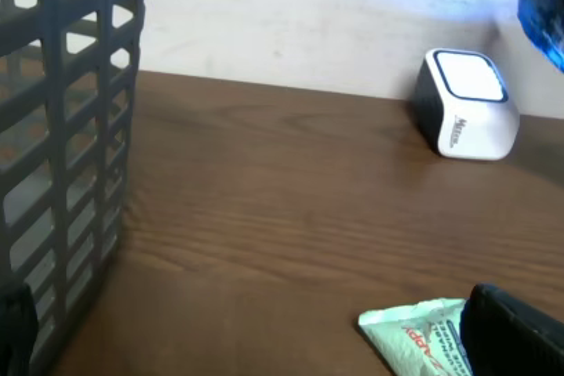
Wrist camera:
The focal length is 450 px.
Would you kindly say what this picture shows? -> It shows a brown tabletop with a grey basket, a small white and black device and a pale green packet near a gripper.
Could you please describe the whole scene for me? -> A dark brown wooden-looking surface stretches back to a pale wall. A grey lattice-sided basket stands on the left, and a small white and black device with a bright square panel sits near the wall on the right. At the bottom right, a pale green packet with printed text lies close to a dark gripper finger, and part of another dark finger shows at the left edge.
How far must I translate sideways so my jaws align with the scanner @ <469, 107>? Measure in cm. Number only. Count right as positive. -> 23.5
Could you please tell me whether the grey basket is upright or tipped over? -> It is upright.
